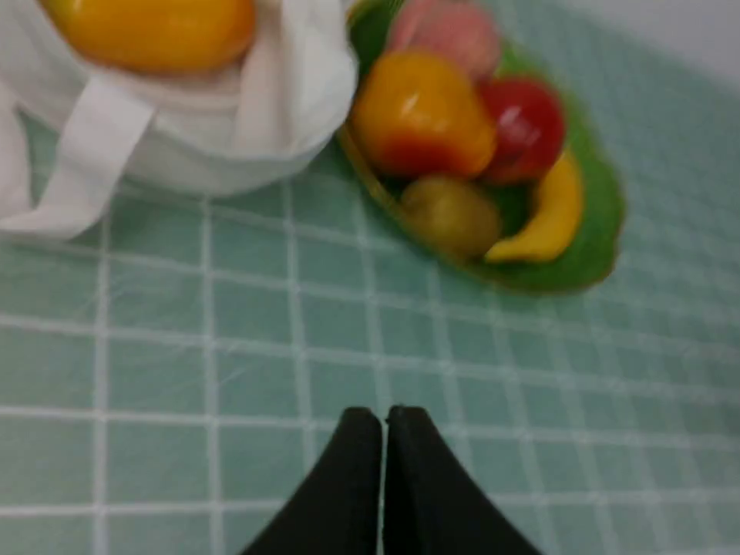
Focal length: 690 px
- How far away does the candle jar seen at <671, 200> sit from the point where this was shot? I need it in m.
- The camera can't see the candle jar from here.
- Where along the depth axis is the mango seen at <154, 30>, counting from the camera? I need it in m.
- About 0.347 m.
